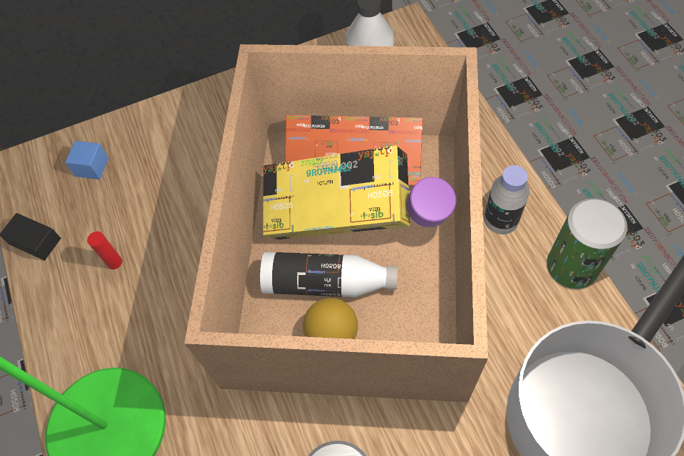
Measured from the camera, is the cylinder at (105,250) farther than the spot at (475,15)? -> No
How far are the bottle at (506,200) and the box at (336,194) from each other (inches)? Tell me briefly. -> ~8.3 in
Tell me the distance between the camera and the bottle at (506,200). Measure in inches. Answer in a sentence. -> It's roughly 32.7 in from the lens.
Compared with the spot at (140,7), is the spot at (262,380) closer to the camera? -> Yes
Give me the range from the camera to the spot at (676,361). Measure in inches. Tell me briefly. -> Looks like 58.5 in.
Estimate the distance from the camera to the box at (336,194). Measure in inches. Tell me briefly. -> Roughly 32.9 in.
Which is the more distant of the spot at (425,255) and the spot at (573,221)? Answer in a sentence. -> The spot at (425,255) lies farther out.
Judge whether the spot at (676,315) lies more than 100 in away from the camera. -> No
